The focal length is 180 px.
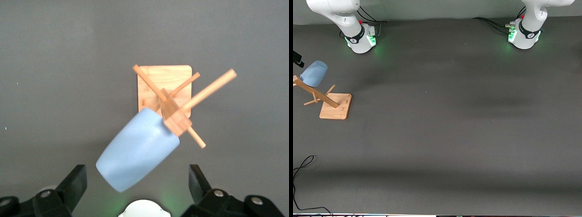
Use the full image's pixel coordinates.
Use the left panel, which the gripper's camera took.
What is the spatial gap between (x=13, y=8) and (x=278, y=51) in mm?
782

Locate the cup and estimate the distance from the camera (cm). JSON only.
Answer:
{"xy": [137, 149], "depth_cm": 22.3}

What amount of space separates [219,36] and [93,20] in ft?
1.205

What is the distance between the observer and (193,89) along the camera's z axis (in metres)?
0.535

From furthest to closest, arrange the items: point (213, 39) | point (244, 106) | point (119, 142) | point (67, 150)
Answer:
point (67, 150), point (244, 106), point (213, 39), point (119, 142)

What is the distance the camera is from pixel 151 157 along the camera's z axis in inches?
8.92

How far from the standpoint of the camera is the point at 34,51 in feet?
1.730

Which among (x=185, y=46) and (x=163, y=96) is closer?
(x=163, y=96)

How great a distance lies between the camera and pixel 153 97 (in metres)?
0.532

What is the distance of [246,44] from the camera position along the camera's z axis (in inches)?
19.86

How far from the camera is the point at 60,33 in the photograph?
1.688 feet

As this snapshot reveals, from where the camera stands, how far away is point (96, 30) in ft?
1.672

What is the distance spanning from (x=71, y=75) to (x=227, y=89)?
0.479m

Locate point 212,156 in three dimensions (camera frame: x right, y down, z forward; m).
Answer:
(0.220, 0.158, 0.575)

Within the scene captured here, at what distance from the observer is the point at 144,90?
0.529 metres

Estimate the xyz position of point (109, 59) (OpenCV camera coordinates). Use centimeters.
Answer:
(-10.8, -14.9, 52.5)

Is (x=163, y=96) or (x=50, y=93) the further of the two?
(x=50, y=93)

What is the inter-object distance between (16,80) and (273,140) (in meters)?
0.842
